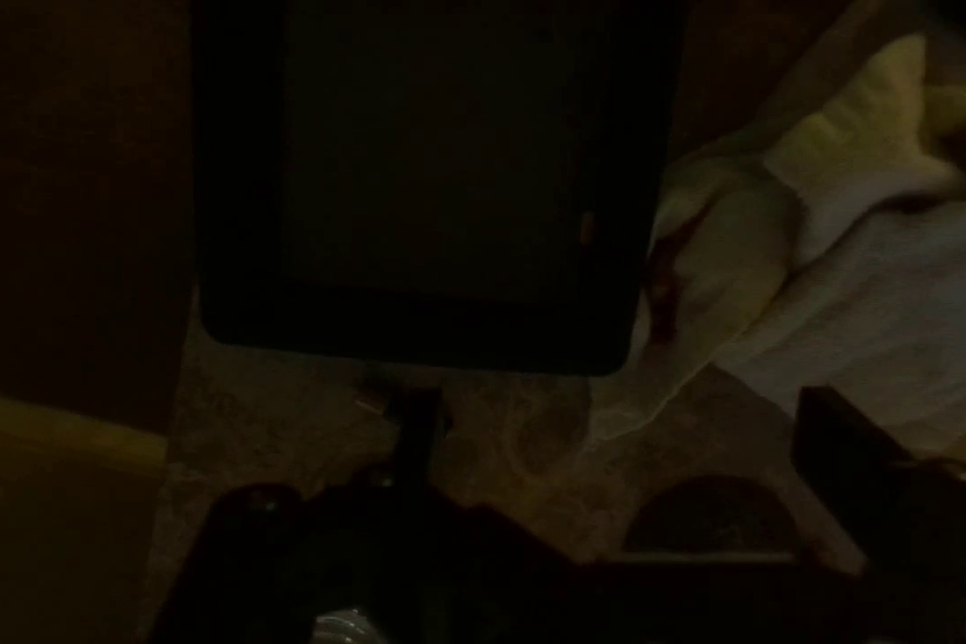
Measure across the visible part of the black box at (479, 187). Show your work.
Actual span ~ 17.3 cm
Endpoints: (195, 187), (658, 187)
Span in the image = 658 - 195 = 463 px
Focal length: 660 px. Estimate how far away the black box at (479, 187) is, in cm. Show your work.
Distance from the camera = focal length * actual span / span in the image = 660 * 17.3 / 463 = 24.7 cm
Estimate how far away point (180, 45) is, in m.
0.77
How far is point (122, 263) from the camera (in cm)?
84.3
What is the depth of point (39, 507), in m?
0.73
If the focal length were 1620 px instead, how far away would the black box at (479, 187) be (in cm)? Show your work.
Distance from the camera = focal length * actual span / span in the image = 1620 * 17.3 / 463 = 60.5 cm
